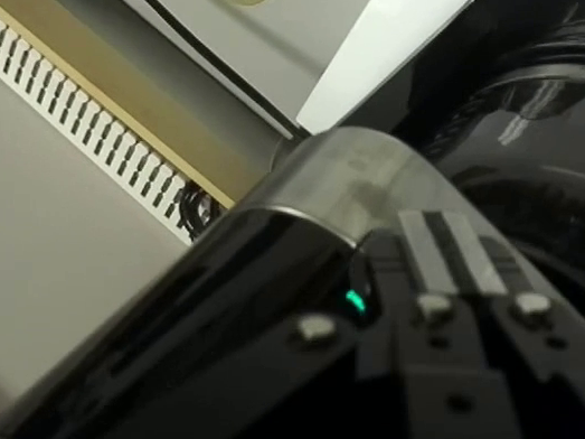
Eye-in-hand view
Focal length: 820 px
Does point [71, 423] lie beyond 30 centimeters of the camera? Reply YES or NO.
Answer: NO
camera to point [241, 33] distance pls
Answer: About 70.4 centimeters
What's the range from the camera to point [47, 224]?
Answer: About 63.0 centimeters
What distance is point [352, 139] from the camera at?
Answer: About 21.8 centimeters
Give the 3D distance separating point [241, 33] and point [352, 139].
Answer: About 51.0 centimeters
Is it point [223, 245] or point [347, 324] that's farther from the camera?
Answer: Point [223, 245]
